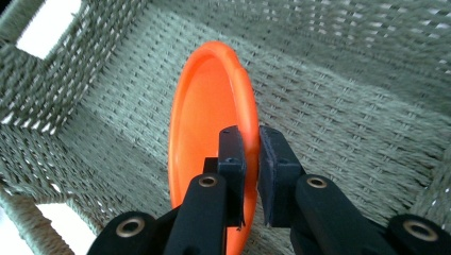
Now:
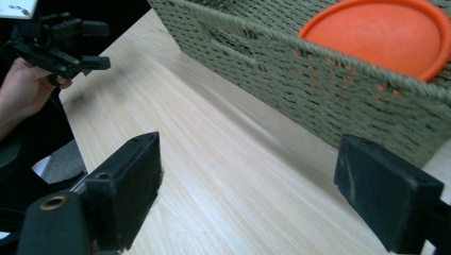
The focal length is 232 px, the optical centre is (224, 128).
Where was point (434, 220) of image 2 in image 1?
on the gripper
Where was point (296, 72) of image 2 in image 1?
out of view
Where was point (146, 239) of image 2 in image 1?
out of view
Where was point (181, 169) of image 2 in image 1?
out of view
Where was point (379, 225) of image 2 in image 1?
on the gripper
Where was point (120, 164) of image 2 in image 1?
on the gripper
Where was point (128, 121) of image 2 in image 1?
out of view
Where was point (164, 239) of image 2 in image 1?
out of view
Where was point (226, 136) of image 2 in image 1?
out of view
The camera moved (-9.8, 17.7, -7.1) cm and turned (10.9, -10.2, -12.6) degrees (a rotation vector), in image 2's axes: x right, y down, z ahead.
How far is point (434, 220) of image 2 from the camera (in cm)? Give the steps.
In image 1: it moves with the camera, so can't triangulate
Depth by eye ≈ 6.1 cm
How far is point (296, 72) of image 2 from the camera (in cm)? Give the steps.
In image 1: out of view, so can't triangulate
Depth by eye ≈ 18.2 cm
